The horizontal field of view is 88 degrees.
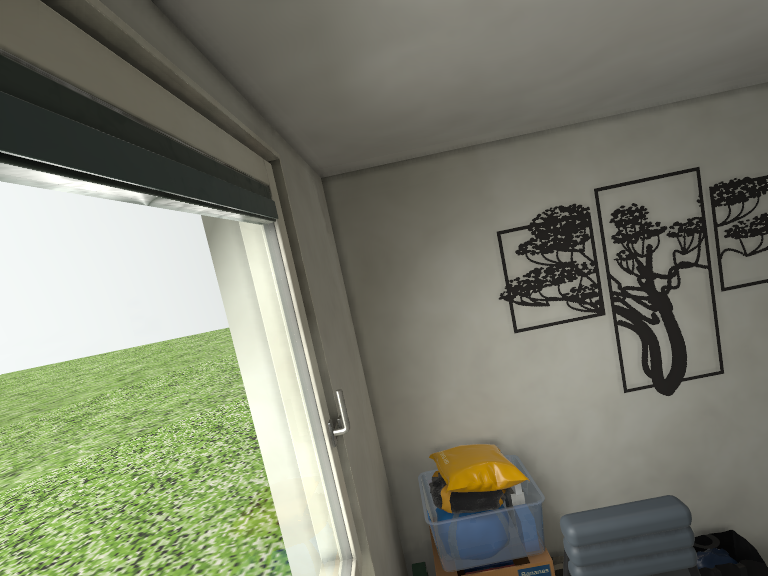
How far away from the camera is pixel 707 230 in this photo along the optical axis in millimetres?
1897

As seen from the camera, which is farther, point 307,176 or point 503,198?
point 503,198

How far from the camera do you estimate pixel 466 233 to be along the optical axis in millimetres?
1903

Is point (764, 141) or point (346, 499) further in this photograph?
point (764, 141)

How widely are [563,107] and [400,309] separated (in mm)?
1093

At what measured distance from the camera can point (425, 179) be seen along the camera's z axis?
187.7cm

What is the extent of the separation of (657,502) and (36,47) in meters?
1.473

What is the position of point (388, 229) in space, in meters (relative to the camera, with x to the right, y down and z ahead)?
(0.022, -0.283, 1.903)

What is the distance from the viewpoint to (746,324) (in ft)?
6.382

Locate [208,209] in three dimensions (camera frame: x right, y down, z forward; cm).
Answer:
(-27.6, -12.3, 61.9)

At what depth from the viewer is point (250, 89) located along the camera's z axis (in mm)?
827

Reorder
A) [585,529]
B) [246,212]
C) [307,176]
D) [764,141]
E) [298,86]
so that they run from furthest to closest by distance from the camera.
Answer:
[764,141]
[307,176]
[585,529]
[298,86]
[246,212]

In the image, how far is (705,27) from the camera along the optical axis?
3.309 ft

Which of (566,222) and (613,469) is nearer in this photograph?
(566,222)

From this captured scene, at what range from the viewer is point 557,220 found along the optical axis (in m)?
1.889

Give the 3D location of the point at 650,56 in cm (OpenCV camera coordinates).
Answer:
(77.1, -67.0, 114.0)

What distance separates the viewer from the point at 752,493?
2040 millimetres

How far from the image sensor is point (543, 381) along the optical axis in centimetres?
198.0

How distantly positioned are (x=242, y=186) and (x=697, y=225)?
6.903ft

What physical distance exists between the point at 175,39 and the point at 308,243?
0.712 m

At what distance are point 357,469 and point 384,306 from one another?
83.3 centimetres

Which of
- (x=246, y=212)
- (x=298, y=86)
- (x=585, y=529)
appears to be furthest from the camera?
(x=585, y=529)

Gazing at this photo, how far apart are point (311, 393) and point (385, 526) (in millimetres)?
971
